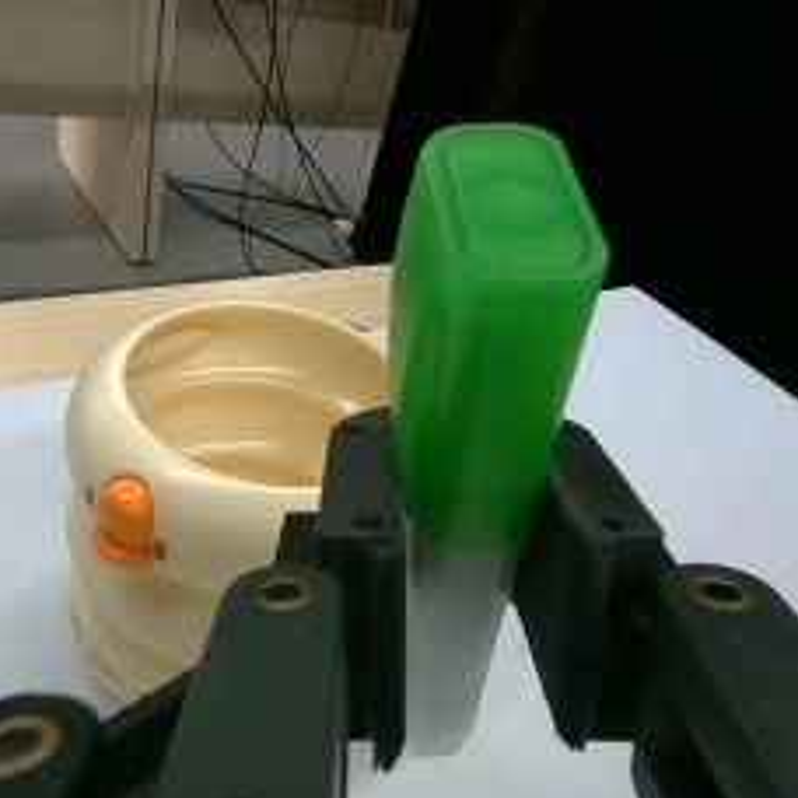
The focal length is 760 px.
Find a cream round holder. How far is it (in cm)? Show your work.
Position in the image: (215, 393)
Edges: (70, 606), (296, 312)
Size in pixels = sqrt((296 - 70)**2 + (606 - 312)**2) = 371 px
Actual size ~ 11.1 cm
Distance from the camera = focal length * actual size / size in pixels = 760 * 11.1 / 371 = 22.7 cm
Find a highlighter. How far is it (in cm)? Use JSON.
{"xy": [502, 250], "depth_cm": 7.2}
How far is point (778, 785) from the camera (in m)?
0.049
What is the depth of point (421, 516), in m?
0.092
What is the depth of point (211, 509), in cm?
17.1
